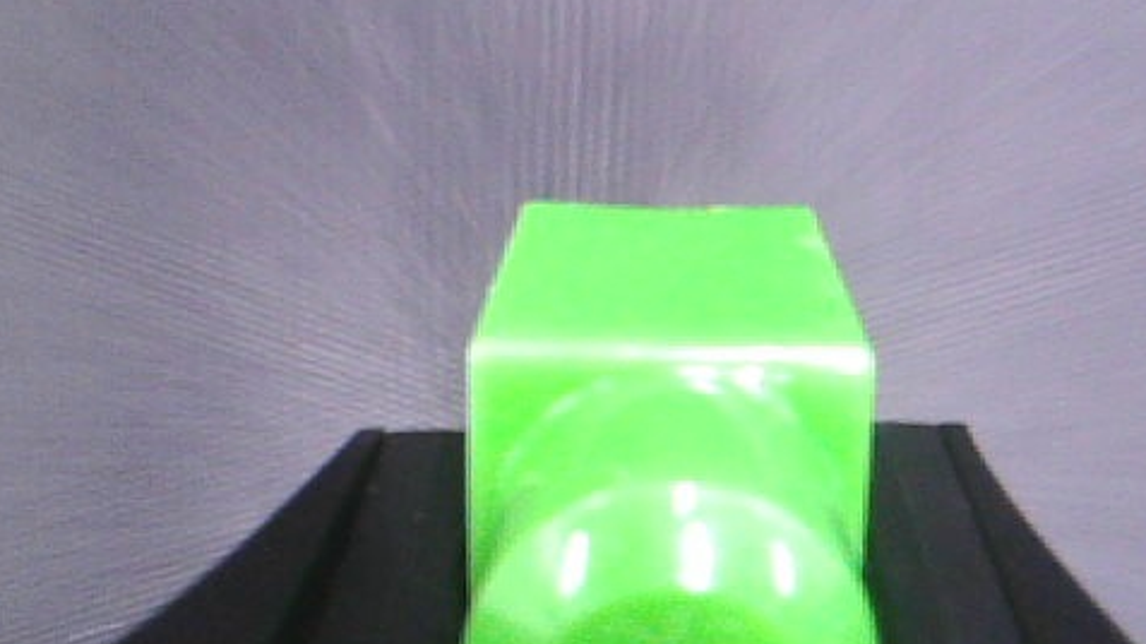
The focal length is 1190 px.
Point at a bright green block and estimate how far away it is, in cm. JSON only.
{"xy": [676, 378], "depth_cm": 9.2}
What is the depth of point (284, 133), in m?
0.191
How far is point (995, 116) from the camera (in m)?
0.191
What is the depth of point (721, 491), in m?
0.082
